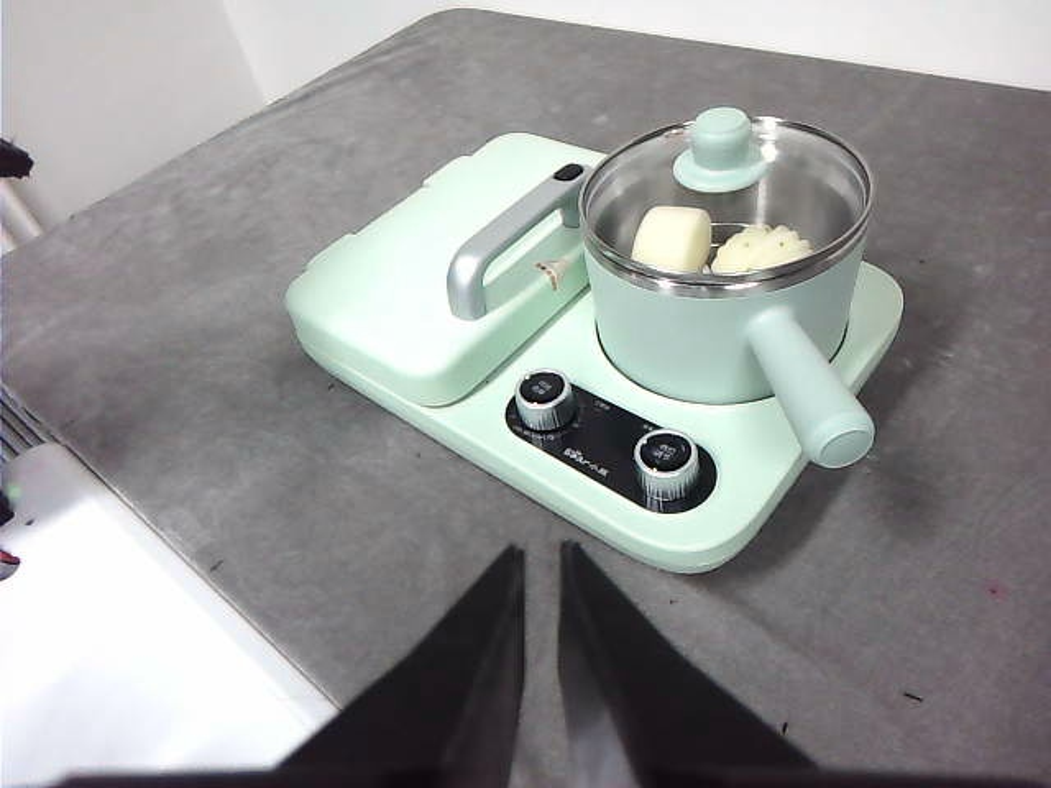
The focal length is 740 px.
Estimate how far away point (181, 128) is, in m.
1.487
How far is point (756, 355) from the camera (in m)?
0.379
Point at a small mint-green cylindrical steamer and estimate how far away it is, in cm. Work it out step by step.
Pixel: (698, 335)
Edge pixels: (726, 107), (726, 403)
Size in pixels = 403 − 107 = 296 px
Actual size ≈ 15.6 cm
Depth = focal length × actual size ÷ size in pixels = 740 × 15.6 ÷ 296 = 39.0 cm
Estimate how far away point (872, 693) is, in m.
0.355
